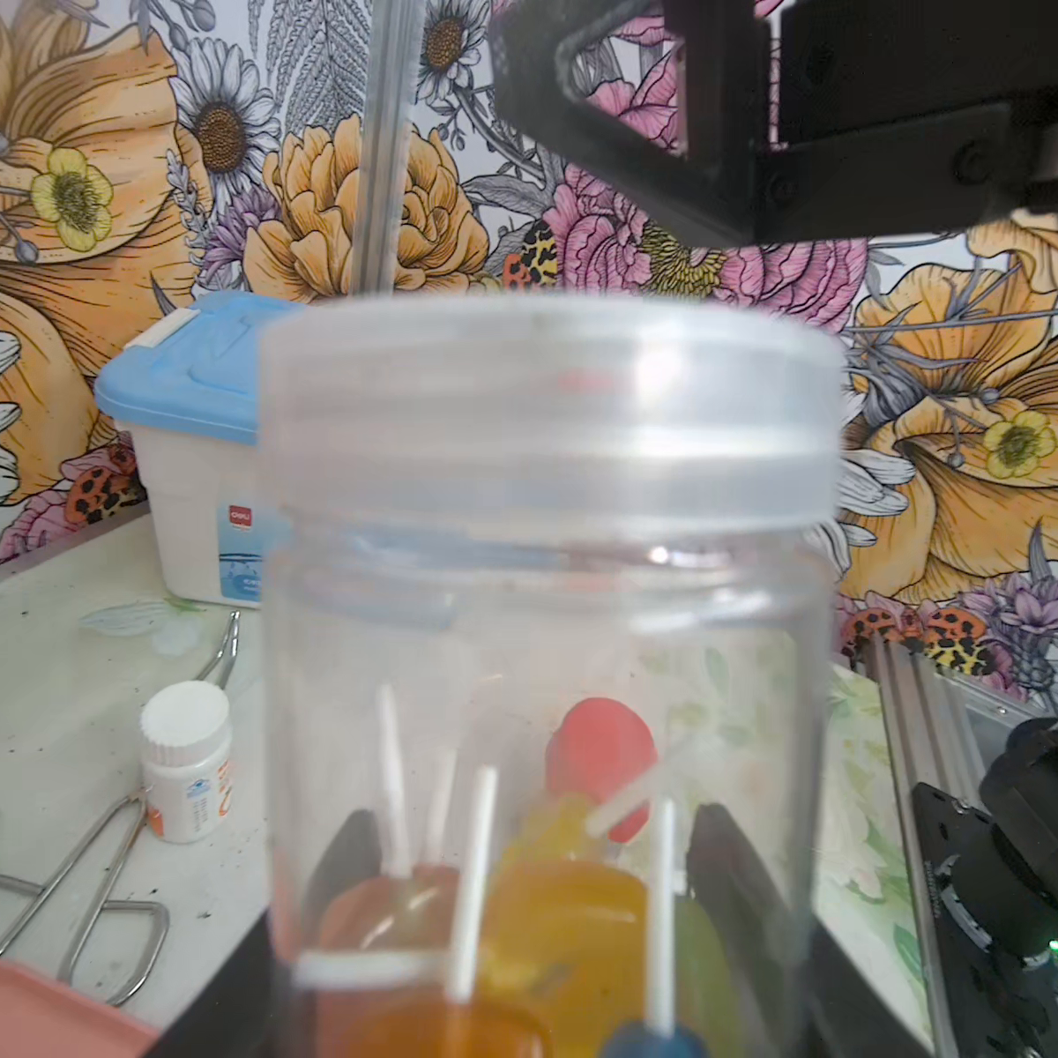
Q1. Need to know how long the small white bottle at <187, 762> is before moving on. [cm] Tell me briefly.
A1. The longest measurement of the small white bottle at <187, 762> is around 9.2 cm.

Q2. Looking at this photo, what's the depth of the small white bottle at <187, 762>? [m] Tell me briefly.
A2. Looking through the camera, the small white bottle at <187, 762> is about 0.320 m away.

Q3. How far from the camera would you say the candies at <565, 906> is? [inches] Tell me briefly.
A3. The candies at <565, 906> is at a depth of 2.8 in.

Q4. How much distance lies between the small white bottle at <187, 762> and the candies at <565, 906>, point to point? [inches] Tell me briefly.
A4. Going straight from the small white bottle at <187, 762> to the candies at <565, 906> covers 12.8 in.

